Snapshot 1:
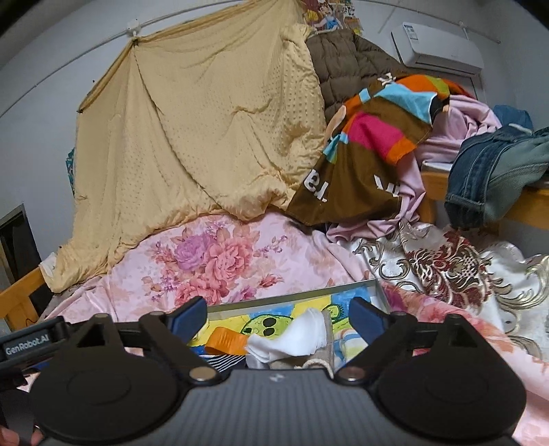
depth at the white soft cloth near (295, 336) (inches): 10.8
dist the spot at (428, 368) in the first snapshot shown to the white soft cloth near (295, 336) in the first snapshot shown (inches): 9.3
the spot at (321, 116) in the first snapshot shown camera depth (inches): 28.2
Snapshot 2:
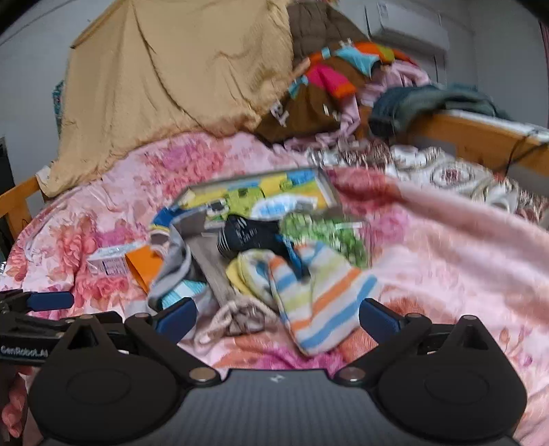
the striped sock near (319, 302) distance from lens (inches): 9.1
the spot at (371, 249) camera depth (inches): 12.8
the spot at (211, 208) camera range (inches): 22.7
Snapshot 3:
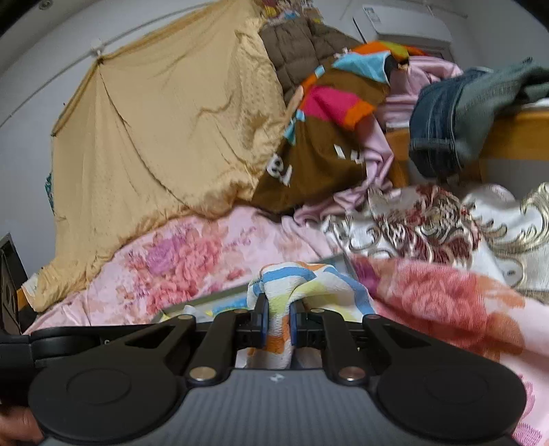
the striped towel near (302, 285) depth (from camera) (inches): 5.2
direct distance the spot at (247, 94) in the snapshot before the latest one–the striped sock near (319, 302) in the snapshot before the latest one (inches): 40.4
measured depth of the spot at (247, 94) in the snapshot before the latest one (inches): 40.1
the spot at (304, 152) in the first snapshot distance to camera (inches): 28.9
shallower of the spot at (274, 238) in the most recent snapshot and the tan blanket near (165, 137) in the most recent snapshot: spot at (274, 238) in the most recent snapshot
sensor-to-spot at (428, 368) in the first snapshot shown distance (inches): 2.0
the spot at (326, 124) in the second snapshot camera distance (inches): 27.5
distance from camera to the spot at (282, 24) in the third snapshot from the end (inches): 36.3
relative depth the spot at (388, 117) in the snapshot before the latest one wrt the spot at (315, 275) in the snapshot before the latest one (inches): 10.3
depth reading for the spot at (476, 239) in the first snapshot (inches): 11.9
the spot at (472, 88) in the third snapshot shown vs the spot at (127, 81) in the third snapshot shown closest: spot at (472, 88) in the third snapshot shown
